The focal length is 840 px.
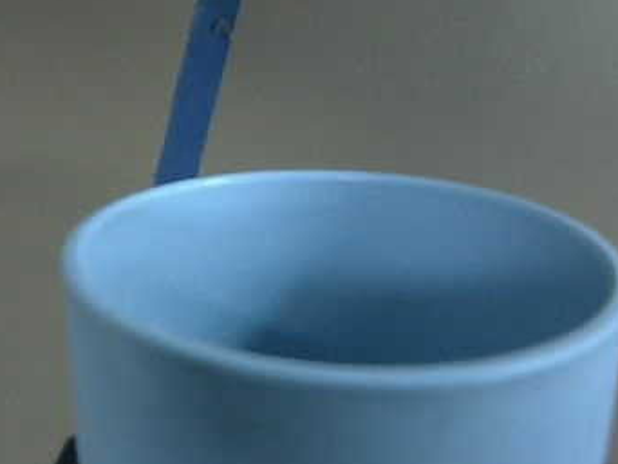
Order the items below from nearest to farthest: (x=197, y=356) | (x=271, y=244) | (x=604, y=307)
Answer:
(x=197, y=356) → (x=271, y=244) → (x=604, y=307)

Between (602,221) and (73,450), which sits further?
(602,221)

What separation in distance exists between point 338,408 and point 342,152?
0.387 ft

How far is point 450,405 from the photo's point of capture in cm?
10.7

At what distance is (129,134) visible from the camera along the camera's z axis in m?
0.197

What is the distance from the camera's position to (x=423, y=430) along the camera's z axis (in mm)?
105

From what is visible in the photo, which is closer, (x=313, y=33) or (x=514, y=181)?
(x=313, y=33)

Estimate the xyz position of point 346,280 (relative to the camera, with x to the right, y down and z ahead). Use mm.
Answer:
(7, 10, 173)

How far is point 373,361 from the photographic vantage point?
0.176 m

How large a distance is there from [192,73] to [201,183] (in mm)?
31

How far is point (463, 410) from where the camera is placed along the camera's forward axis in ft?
0.358

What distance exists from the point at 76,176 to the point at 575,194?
132mm

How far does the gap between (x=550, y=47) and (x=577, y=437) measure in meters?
0.112

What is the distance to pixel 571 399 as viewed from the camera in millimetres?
154

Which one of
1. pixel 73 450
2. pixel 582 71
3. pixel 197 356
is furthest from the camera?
pixel 582 71

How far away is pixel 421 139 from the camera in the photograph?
21.6cm

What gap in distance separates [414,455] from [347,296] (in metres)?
0.070

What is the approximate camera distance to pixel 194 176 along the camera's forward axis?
8.06 inches

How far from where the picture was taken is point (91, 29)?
0.618ft

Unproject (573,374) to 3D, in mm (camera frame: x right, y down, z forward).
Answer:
(49, 26, 164)

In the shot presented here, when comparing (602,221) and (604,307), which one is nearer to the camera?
(604,307)

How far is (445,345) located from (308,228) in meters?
0.037

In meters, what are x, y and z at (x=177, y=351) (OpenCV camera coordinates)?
(-0.017, 0.015, 0.108)
